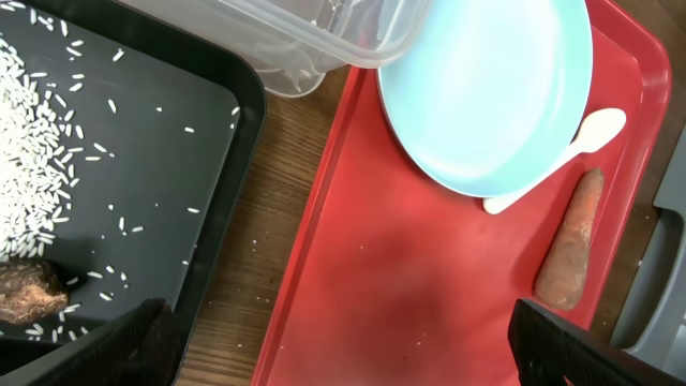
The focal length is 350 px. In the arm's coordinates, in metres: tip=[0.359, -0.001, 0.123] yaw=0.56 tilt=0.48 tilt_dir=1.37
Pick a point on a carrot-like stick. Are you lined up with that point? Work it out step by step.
Carrot-like stick: at (567, 241)
Going straight down, the gripper lands at: (269, 223)
Gap right in the picture ≈ 0.248 m
Gap up in the picture ≈ -0.028 m
Picture right, in the arm's axes = (cos(yaw), sin(yaw)) = (cos(0.56), sin(0.56)) = (0.847, 0.531)
Picture up, in the arm's axes = (-sin(yaw), cos(yaw)) = (-0.531, 0.847)
Move = gap right * picture right + gap up * picture up = 0.248 * (0.847, 0.531) + (-0.028) * (-0.531, 0.847) = (0.225, 0.108) m
Goal = tip + move = (0.359, -0.001) + (0.225, 0.108) = (0.584, 0.107) m
Distance to move = sqrt(0.225^2 + 0.108^2) = 0.250 m
Lined up (within 0.02 m)? 0.250 >= 0.02, so no
